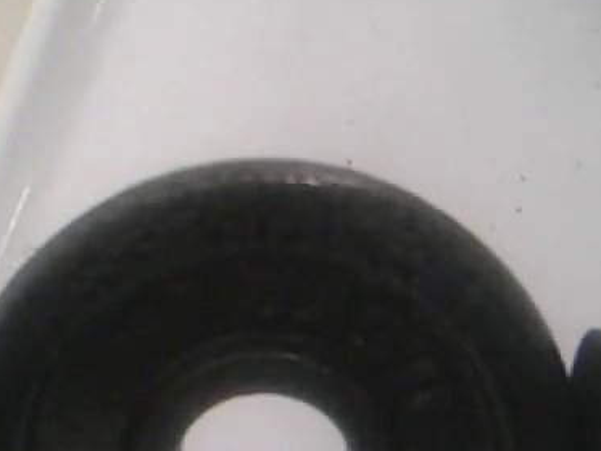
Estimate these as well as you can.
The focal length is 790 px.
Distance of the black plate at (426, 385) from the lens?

about 10.4 cm

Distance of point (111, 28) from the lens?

about 22.6 cm

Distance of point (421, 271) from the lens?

about 10.2 cm

